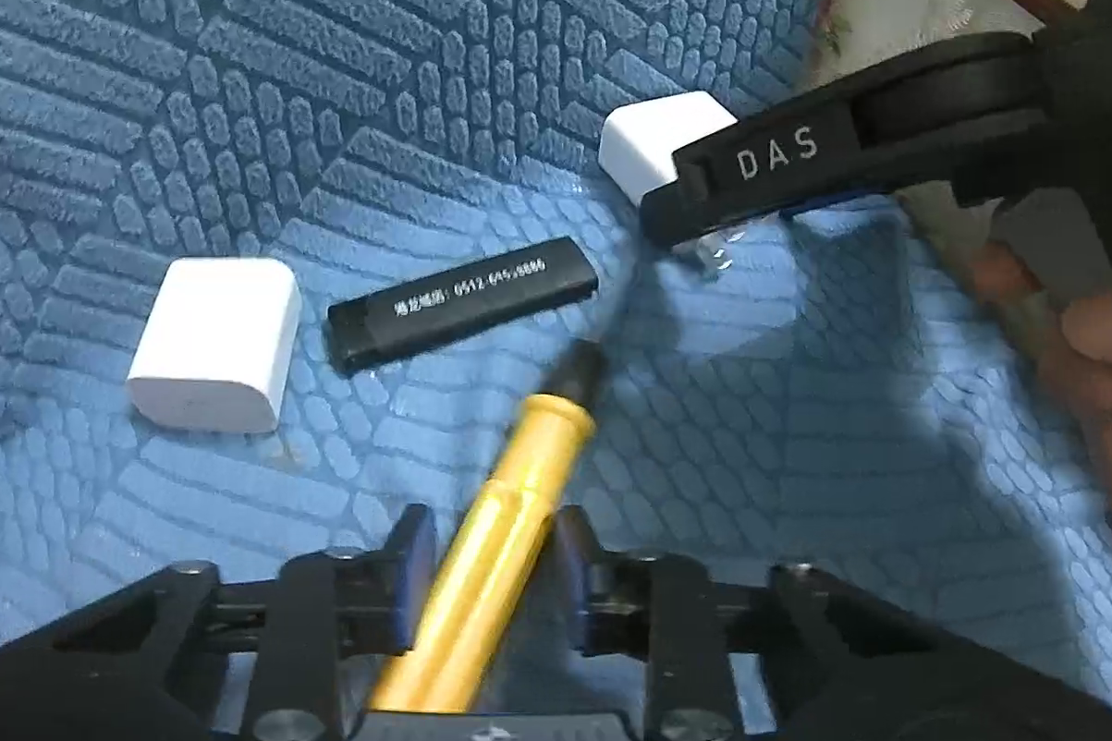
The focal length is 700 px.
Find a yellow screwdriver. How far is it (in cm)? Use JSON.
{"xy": [496, 530], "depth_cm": 14.8}
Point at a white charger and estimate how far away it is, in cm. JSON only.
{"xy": [216, 350], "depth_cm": 17.4}
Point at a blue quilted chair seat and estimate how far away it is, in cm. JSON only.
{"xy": [820, 521], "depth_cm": 17.5}
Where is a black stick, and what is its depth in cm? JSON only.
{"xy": [464, 315], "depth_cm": 20.6}
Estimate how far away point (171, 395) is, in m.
0.175
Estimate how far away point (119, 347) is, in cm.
19.5
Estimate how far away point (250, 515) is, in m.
0.173
